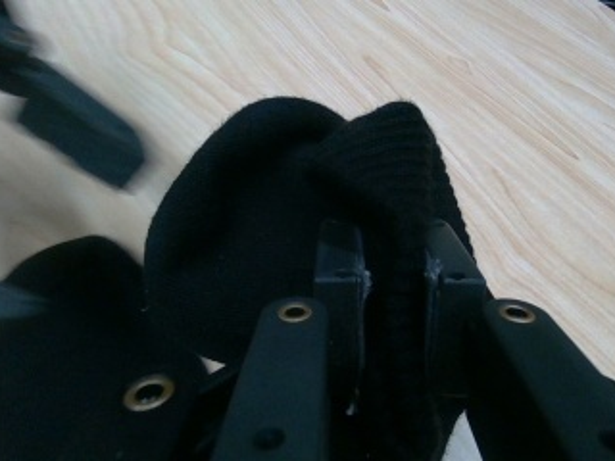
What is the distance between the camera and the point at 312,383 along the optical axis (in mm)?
56

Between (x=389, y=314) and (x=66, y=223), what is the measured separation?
175mm

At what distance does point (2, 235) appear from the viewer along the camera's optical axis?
0.194 metres

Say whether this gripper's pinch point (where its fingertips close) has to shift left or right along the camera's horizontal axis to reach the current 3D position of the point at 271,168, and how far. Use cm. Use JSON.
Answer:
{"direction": "left", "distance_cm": 2.6}

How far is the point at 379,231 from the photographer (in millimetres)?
89

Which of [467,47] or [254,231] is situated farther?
[467,47]

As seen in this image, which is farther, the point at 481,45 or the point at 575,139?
the point at 481,45

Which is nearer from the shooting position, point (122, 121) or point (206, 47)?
point (122, 121)

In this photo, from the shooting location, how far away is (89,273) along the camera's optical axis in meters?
0.182

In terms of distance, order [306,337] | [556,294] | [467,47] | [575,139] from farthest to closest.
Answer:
[467,47]
[575,139]
[556,294]
[306,337]

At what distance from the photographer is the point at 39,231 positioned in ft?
0.645

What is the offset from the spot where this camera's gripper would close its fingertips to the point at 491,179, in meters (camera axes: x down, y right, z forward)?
(-0.036, 0.090, 0.125)

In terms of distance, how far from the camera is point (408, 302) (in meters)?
0.080

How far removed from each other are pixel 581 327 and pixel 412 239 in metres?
0.162

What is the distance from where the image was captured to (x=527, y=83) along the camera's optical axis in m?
0.286

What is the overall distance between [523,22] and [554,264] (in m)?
0.228

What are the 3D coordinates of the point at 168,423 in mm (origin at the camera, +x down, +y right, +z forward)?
(24, -17, 54)

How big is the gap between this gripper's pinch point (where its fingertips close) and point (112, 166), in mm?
87

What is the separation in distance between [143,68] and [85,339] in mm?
165

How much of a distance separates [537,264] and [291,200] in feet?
0.548

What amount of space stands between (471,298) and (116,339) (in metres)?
0.148

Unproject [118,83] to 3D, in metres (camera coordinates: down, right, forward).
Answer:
(-0.085, -0.108, 0.249)

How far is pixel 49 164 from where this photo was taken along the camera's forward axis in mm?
216

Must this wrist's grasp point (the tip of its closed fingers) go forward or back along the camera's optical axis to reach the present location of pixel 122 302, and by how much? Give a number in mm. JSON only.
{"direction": "forward", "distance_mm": 67}

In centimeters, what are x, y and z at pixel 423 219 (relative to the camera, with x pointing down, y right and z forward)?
(-0.2, 2.5, 8.7)

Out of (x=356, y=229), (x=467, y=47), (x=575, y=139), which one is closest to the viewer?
(x=356, y=229)

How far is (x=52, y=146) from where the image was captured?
0.445 ft
